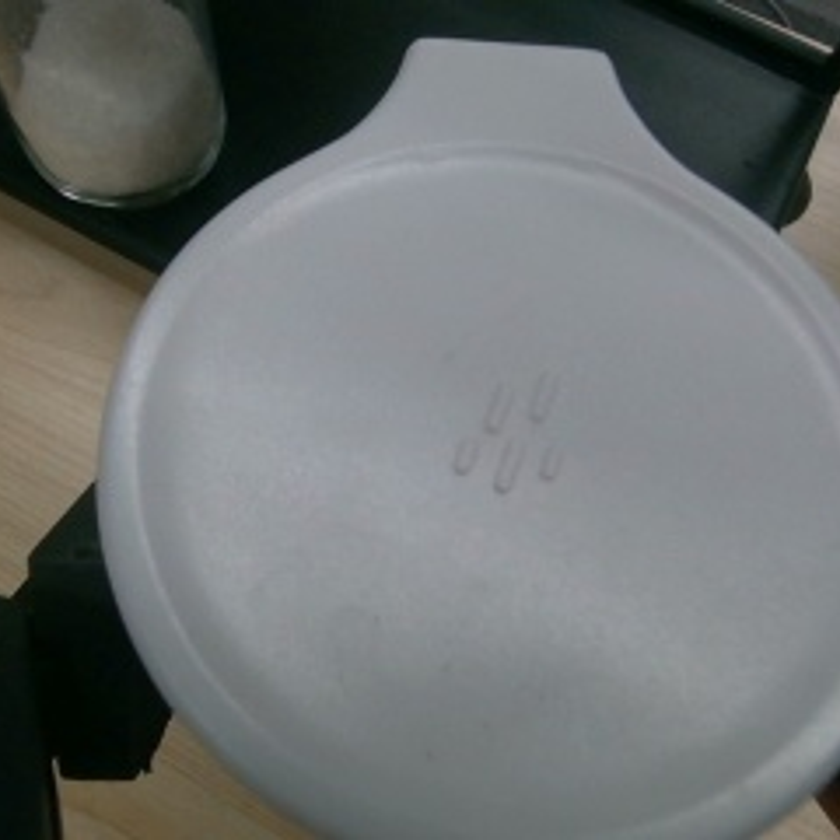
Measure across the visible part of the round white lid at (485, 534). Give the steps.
Physical size ≈ 7.2 cm
Endpoints: (242, 774), (781, 244)
Apparent size = √((781 − 242)² + (774 − 244)²) = 756 px
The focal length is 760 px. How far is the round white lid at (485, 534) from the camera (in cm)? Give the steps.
Distance = focal length × physical size ÷ apparent size = 760 × 7.2 ÷ 756 = 7.2 cm
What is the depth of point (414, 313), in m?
0.075
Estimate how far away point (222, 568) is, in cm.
6.5
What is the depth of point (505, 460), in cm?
6.9
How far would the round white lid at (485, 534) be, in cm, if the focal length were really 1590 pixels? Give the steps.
Distance = focal length × physical size ÷ apparent size = 1590 × 7.2 ÷ 756 = 15.1 cm
